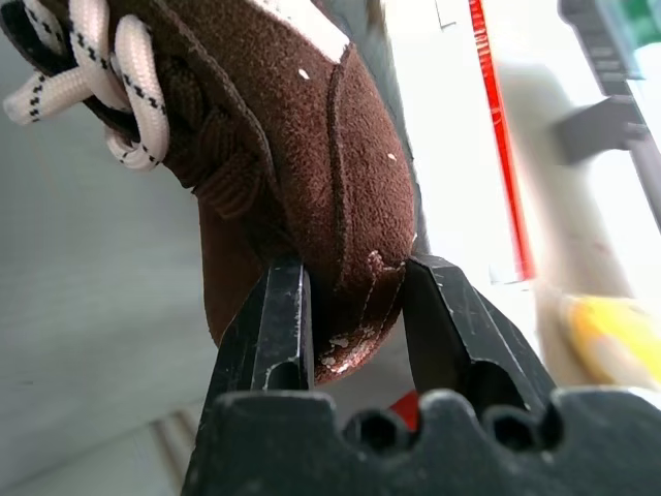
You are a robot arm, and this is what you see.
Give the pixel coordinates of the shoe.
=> column 279, row 155
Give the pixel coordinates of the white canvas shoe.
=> not visible
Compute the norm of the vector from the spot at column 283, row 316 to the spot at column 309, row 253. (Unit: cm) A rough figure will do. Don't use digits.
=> two centimetres
